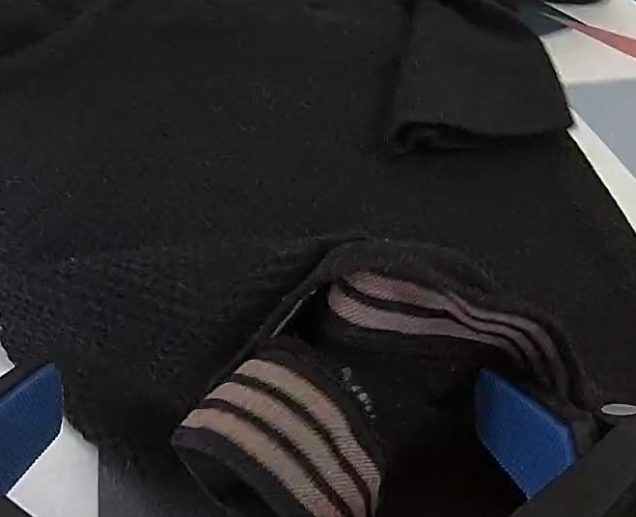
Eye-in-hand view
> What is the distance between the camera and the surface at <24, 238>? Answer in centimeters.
20.3 cm.
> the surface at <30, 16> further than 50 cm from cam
No.
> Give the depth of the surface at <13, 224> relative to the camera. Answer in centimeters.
20.7 cm.
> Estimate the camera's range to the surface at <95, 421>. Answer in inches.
6.5 in.
